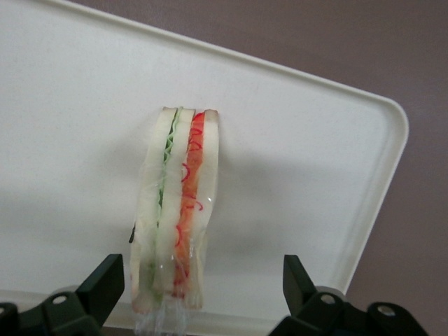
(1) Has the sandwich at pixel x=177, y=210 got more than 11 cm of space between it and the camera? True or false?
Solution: true
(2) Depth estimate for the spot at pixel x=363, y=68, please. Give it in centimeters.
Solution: 23.9 cm
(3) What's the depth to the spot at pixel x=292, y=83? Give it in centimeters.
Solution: 23.4 cm
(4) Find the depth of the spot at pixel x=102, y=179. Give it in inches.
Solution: 9.1 in
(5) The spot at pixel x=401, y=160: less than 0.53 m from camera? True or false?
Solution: true
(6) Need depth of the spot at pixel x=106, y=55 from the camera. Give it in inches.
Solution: 8.2 in
